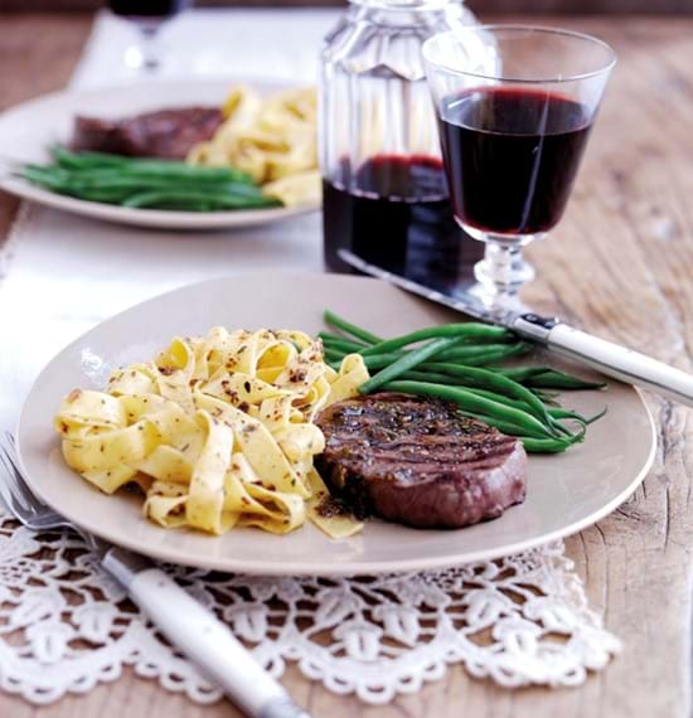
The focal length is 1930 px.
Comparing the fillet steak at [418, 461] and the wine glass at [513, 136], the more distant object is the wine glass.
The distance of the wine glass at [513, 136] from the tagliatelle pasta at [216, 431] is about 23 centimeters.
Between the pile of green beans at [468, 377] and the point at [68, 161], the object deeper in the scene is the point at [68, 161].
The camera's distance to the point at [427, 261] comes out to 101 centimeters.
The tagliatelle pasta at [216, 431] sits 77 centimeters from the camera.
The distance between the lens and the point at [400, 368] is 85 centimeters.
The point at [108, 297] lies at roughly 103 centimeters from the camera.
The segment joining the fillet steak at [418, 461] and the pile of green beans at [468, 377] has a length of 10 centimeters.
